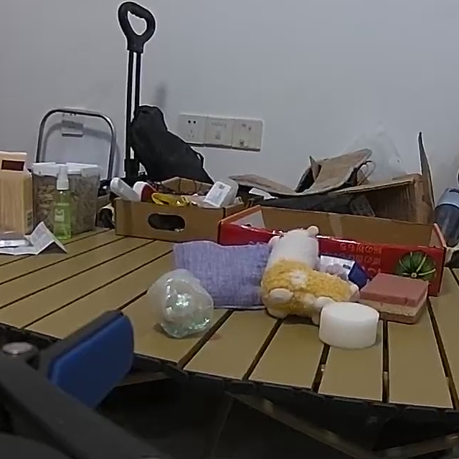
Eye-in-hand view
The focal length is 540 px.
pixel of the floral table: not visible
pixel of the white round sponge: (348, 325)
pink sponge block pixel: (394, 290)
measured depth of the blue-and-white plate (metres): blue-and-white plate not found
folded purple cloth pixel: (218, 272)
